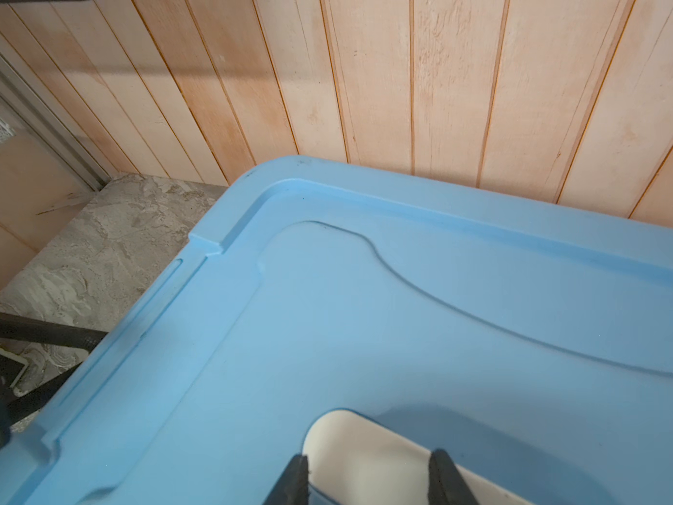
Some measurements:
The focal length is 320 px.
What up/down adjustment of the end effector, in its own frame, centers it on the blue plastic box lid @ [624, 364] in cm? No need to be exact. 2 centimeters up
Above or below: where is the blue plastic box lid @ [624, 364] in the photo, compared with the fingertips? Above
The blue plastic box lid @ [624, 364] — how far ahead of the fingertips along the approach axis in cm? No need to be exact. About 2 centimeters
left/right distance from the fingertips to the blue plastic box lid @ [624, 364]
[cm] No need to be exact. 8 centimeters to the right
